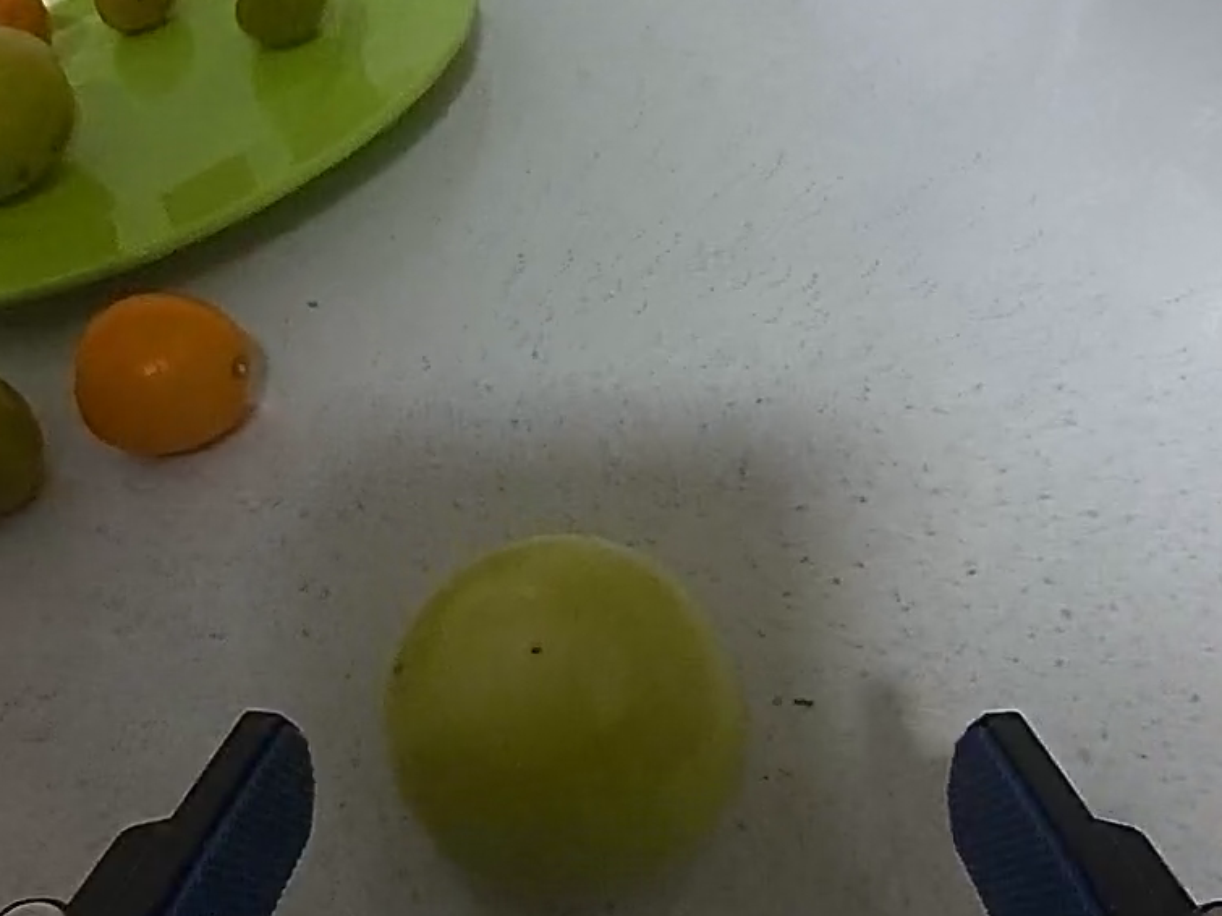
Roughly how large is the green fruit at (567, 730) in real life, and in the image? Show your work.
Actual size ≈ 4.5 cm
Endpoints: (474, 564), (647, 873)
Apparent size = √((647 − 474)² + (873 − 564)²) = 354 px
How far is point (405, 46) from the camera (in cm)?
25.3
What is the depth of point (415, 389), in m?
0.20
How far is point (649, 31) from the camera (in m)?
0.29
